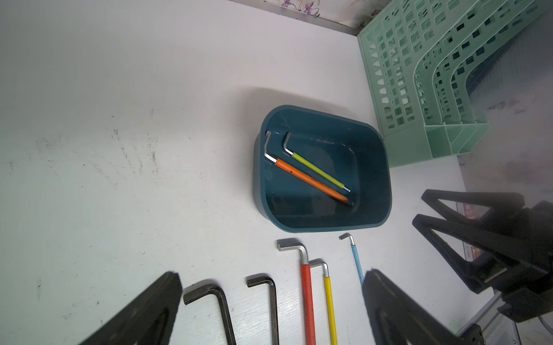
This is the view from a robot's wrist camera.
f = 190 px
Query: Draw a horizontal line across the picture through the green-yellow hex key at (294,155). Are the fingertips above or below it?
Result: below
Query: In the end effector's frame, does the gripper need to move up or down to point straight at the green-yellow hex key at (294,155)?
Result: down
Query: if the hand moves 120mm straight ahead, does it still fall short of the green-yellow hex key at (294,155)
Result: yes
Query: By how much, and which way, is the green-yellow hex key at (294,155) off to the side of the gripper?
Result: right by 0.037m
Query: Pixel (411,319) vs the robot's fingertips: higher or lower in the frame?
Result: lower
